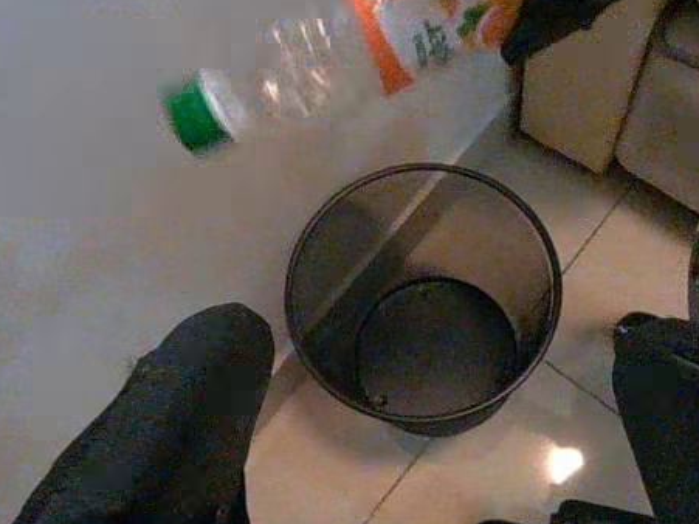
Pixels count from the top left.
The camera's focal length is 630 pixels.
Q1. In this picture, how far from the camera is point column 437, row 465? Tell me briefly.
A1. About 741 mm from the camera.

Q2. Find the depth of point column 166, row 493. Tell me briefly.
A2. About 65 mm from the camera.

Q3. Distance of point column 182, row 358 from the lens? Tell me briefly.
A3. 80 mm or so.

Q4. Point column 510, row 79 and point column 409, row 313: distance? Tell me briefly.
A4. Roughly 307 mm.

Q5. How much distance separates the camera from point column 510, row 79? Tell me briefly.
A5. It's 747 mm away.

